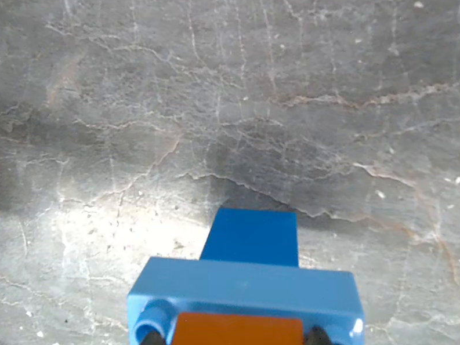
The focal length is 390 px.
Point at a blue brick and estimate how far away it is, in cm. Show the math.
Position in the image: (250, 236)
Edge pixels: (209, 233), (297, 239)
Size in the image = sqrt((297 - 209)**2 + (239 - 233)**2) = 88 px
Actual size ~ 3.2 cm
Depth = focal length * actual size / size in the image = 390 * 3.2 / 88 = 14.2 cm
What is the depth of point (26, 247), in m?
0.177
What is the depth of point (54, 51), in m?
0.157
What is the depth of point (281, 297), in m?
0.107
